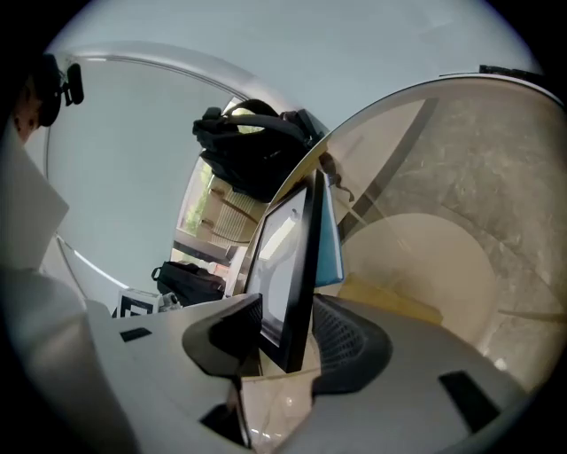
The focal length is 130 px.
How far from the camera would you say the spot at column 227, row 236 is? Answer in m. Digits only. -> 0.587
I'd like to know how much farther the spot at column 202, row 182 is than the spot at column 284, row 175 from where the camera is. Answer in m. Digits only. -> 0.220
the depth at the spot at column 206, row 278? Answer in m. Digits only. -> 0.748
Compute the depth of the spot at column 182, row 215 in camera coordinates. Answer in m. Digits only. -> 0.675
